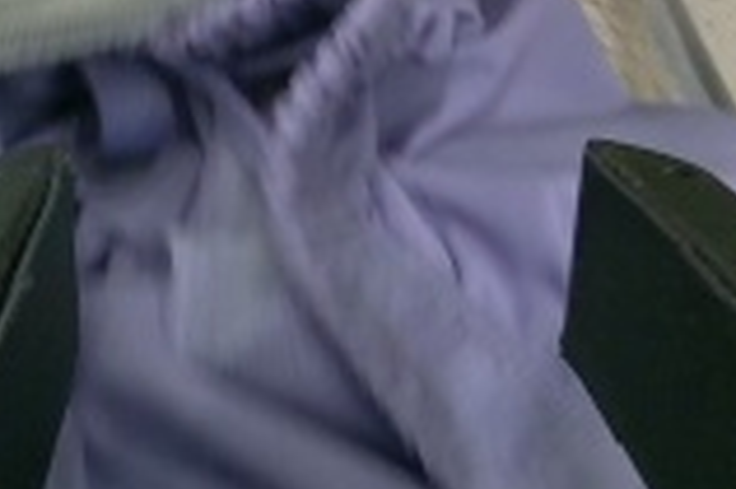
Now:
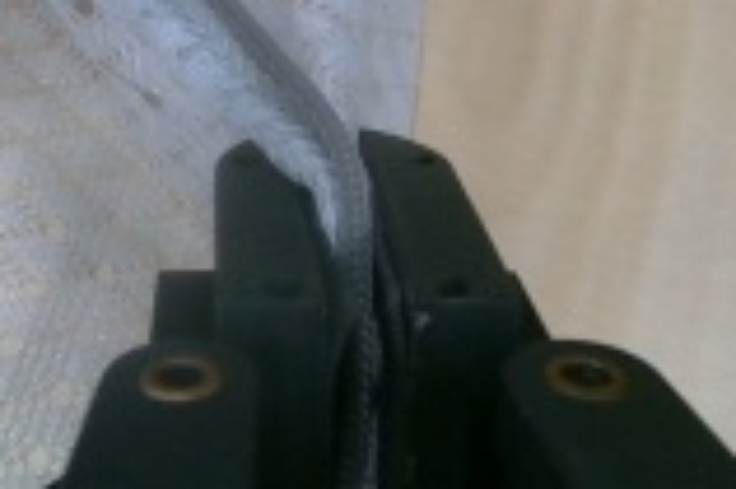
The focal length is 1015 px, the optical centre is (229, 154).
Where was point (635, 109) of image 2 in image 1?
out of view
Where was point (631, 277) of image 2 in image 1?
out of view
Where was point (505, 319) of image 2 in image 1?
on the gripper
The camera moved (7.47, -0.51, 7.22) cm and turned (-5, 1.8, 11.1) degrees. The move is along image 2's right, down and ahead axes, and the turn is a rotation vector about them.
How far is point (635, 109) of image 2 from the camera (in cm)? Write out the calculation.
In image 1: out of view, so can't triangulate
Depth by eye ≈ 13.1 cm
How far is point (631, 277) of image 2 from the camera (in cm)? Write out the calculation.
In image 1: out of view, so can't triangulate
Depth by eye ≈ 12.1 cm
